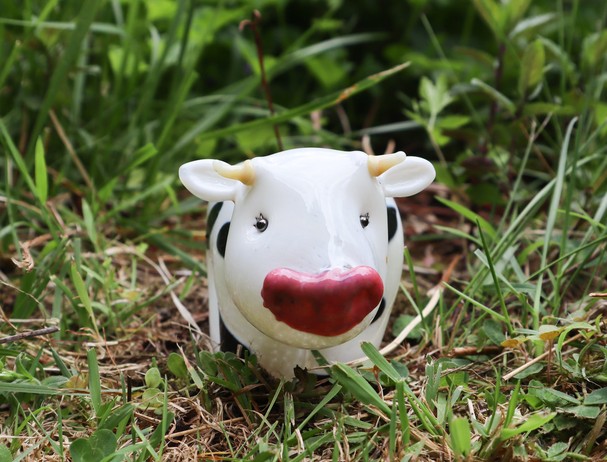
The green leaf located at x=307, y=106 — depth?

33.9 centimeters.

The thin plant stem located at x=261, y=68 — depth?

33.1 centimeters.

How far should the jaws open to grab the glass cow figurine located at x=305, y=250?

7.4 centimeters.

